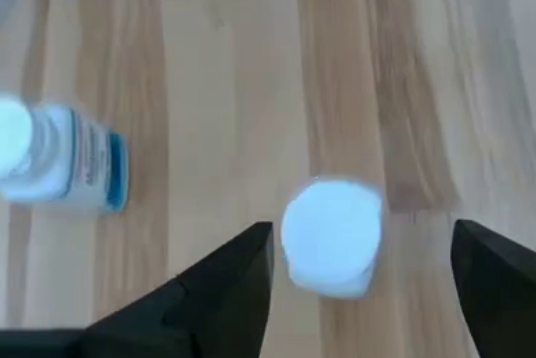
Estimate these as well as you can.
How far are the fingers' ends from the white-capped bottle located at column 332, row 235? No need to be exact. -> Close to 6 centimetres.
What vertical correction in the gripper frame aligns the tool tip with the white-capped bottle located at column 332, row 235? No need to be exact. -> You'd move 3 centimetres down.
